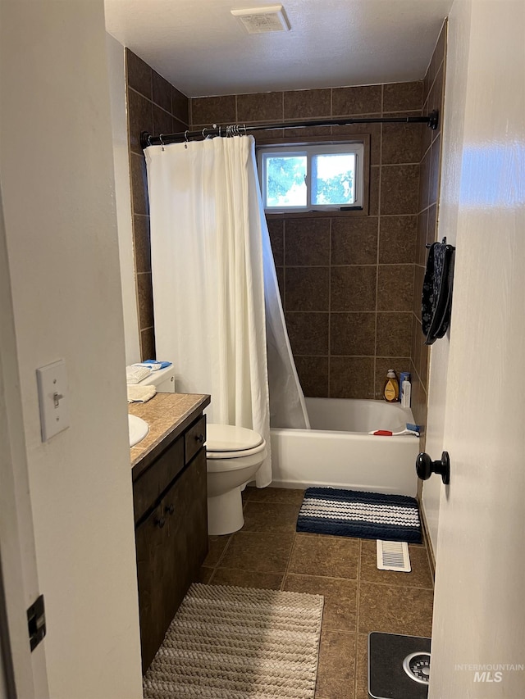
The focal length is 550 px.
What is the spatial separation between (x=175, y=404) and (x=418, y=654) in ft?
4.20

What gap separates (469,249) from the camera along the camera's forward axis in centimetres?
106

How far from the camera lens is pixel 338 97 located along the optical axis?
3498mm

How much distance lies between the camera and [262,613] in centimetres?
218

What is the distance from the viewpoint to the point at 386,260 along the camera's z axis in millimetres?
3619

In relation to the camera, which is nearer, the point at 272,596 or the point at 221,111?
the point at 272,596

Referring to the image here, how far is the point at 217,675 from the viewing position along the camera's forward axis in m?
1.87

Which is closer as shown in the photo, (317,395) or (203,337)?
(203,337)

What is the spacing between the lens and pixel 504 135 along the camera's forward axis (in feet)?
2.64

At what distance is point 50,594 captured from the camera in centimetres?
88

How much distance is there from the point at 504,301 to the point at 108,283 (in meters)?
0.70

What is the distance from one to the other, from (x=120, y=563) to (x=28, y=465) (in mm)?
437

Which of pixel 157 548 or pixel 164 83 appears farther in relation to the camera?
pixel 164 83

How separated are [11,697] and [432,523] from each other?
7.12ft

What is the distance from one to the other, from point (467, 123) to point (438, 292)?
3.48ft

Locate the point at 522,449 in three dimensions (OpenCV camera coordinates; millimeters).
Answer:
(327, 125, 690)

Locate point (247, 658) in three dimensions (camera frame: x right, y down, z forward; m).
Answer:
(-0.05, 1.09, 1.95)

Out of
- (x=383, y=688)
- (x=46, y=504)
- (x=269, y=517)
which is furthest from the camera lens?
(x=269, y=517)

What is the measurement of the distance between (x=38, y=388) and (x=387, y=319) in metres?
3.11

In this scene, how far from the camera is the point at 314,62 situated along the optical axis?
9.85 feet

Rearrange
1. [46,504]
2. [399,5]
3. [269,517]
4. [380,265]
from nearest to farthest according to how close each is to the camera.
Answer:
[46,504] < [399,5] < [269,517] < [380,265]

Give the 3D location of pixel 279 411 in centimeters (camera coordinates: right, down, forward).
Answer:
(10, 38, 337)

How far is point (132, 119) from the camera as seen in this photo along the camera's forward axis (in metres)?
2.88
